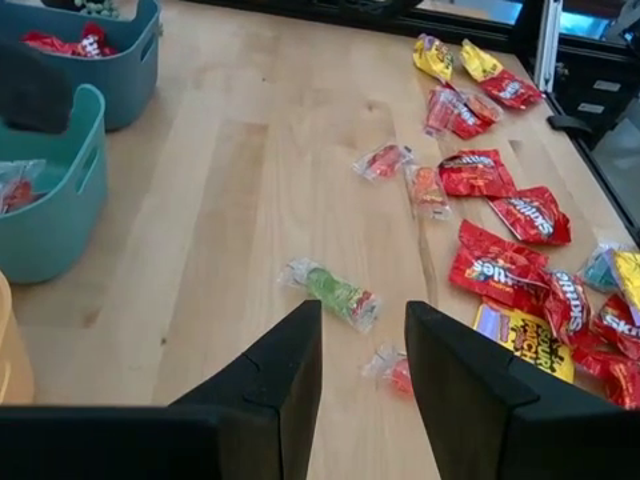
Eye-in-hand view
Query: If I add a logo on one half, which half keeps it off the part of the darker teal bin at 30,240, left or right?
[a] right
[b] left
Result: a
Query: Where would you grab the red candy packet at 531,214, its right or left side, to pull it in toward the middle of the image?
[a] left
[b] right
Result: a
